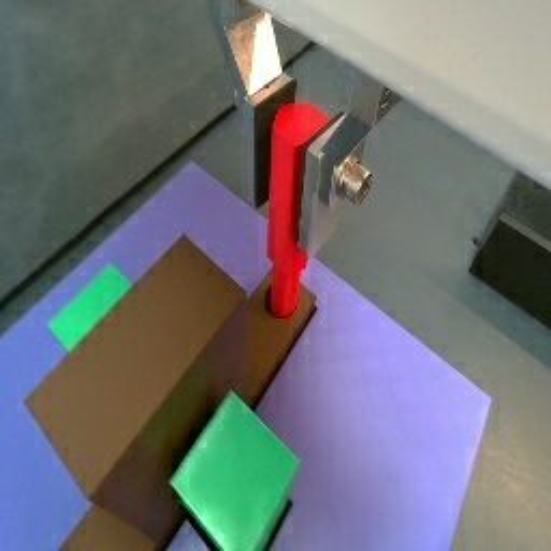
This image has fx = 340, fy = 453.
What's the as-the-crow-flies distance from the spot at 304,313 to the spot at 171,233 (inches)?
3.9
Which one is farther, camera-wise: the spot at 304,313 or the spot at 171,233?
spot at 171,233
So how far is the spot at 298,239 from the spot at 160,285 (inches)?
2.6
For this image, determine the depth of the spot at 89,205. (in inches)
11.5
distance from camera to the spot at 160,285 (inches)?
4.3
